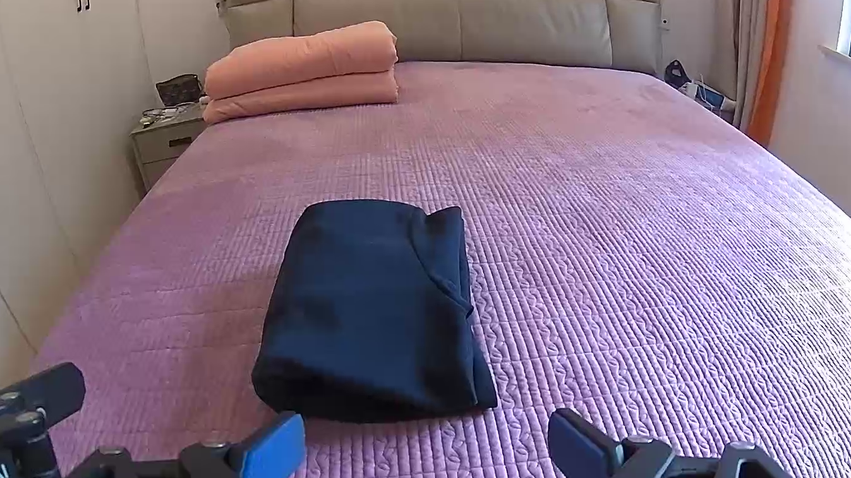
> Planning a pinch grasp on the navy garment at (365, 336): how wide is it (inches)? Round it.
Roughly 9 inches
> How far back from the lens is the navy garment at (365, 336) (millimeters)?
Roughly 458 millimeters
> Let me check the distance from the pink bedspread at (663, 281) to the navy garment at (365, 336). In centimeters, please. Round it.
Roughly 43 centimeters
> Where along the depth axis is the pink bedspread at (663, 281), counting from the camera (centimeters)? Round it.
Roughly 62 centimeters
